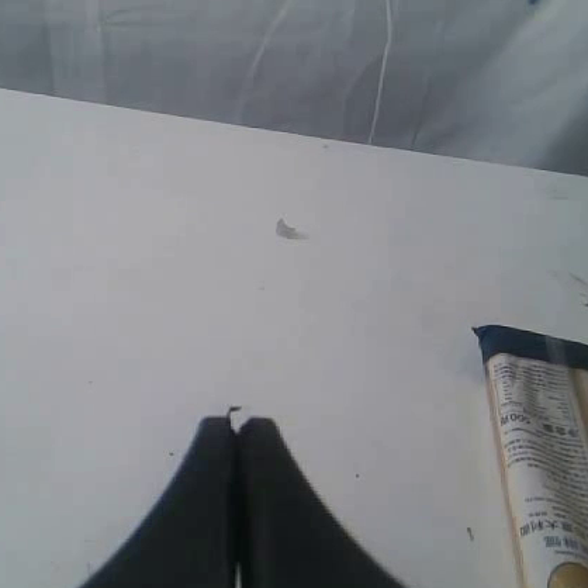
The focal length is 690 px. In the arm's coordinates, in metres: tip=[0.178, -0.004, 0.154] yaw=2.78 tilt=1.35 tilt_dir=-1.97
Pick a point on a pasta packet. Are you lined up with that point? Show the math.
Pasta packet: pixel (581, 497)
Going straight down, the gripper lands: below the image
Offset right in the image ≈ 0.176 m
Offset up in the image ≈ 0.122 m
Image right, in the arm's axes = (cos(yaw), sin(yaw)) = (cos(2.78), sin(2.78)) = (-0.935, 0.354)
Image up, in the arm's axes = (-sin(yaw), cos(yaw)) = (-0.354, -0.935)
Move = offset right * image right + offset up * image up = 0.176 * (-0.935, 0.354) + 0.122 * (-0.354, -0.935) = (-0.208, -0.052) m
New position = tip + move = (0.178, -0.004) + (-0.208, -0.052) = (-0.030, -0.056) m
Distance to move = sqrt((-0.208)^2 + (-0.052)^2) = 0.214 m
Lined up (within 0.02 m)? 0.214 >= 0.02, so no
